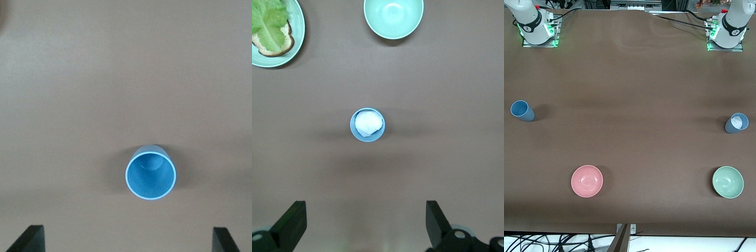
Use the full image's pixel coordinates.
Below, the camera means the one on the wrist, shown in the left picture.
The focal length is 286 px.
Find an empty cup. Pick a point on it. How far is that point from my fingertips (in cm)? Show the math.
Where the fingertips would meet: pixel (131, 233), depth ≈ 16.4 cm
Empty cup: pixel (149, 172), depth ≈ 54.0 cm
Forward = object depth − fingertip depth = 54.0 − 16.4 = 37.6 cm
Right of the fingertips ≈ 1.1 cm
Down from the fingertips ≈ 2.0 cm
Total distance = √(forward² + right² + down²) = √(37.6² + 1.1² + 2.0²) = 37.7 cm
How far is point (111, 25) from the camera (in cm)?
50.3
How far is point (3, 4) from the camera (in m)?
0.498
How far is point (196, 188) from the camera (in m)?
0.553
